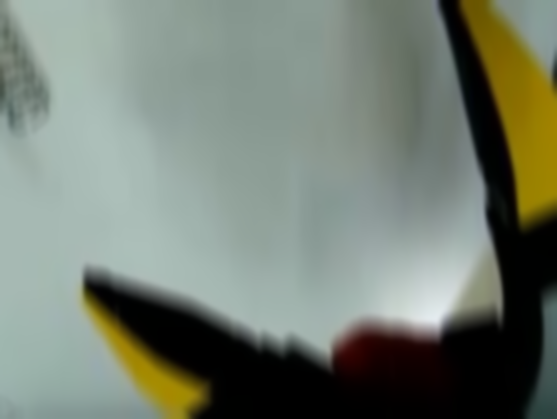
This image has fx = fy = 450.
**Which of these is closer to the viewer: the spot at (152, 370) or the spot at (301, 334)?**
The spot at (152, 370).

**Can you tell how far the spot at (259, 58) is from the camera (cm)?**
15.0 centimeters.

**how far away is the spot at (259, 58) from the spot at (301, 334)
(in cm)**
21.1 centimeters.

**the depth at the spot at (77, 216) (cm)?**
18.0 centimeters.

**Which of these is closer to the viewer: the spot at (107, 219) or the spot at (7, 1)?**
The spot at (7, 1).

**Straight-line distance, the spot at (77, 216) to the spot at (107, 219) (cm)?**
1.3 centimeters.

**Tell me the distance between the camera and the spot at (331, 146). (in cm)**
18.8 centimeters.

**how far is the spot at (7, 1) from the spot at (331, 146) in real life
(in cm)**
13.6 centimeters.

